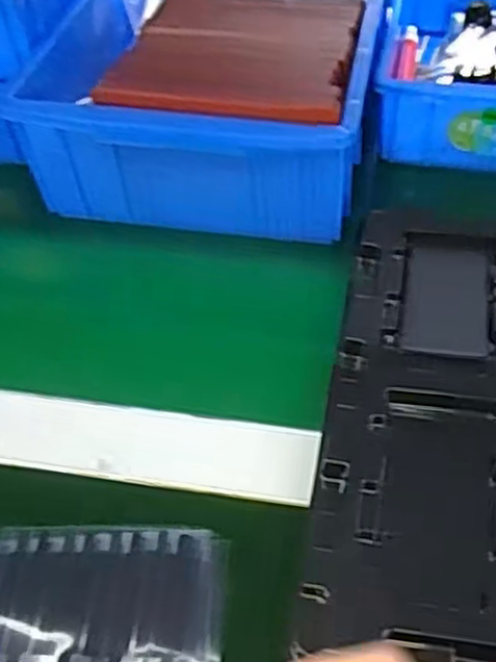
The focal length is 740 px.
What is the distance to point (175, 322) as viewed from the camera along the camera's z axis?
1.14 meters

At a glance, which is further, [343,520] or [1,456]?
[1,456]

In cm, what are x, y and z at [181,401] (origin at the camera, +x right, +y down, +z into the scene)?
(-10.5, 11.3, 119.6)

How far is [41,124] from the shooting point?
45.1 cm

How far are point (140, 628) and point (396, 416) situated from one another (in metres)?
0.14

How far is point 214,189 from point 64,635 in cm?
26.9

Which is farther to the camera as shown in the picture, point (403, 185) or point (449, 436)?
point (403, 185)

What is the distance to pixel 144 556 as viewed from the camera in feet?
1.08

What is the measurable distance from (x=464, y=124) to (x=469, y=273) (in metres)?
0.13

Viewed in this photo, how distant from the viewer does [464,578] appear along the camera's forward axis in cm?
28.6

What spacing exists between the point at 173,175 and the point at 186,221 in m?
0.03

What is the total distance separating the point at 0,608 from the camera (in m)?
0.32

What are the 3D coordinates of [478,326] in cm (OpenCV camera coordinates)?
(11.9, -0.2, 37.7)

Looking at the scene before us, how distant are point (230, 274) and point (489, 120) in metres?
0.69

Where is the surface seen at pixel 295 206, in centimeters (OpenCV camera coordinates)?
(2.9, -7.4, 45.0)

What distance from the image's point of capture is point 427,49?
23.85 inches

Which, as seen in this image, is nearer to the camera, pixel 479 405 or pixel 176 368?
pixel 479 405

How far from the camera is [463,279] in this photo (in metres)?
0.40

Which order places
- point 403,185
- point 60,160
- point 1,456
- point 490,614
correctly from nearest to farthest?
1. point 490,614
2. point 1,456
3. point 60,160
4. point 403,185

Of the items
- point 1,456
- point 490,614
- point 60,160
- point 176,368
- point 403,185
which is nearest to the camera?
point 490,614

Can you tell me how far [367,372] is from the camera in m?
0.35

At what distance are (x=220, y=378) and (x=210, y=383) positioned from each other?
1.8cm

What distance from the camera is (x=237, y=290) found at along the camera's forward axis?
3.754 feet
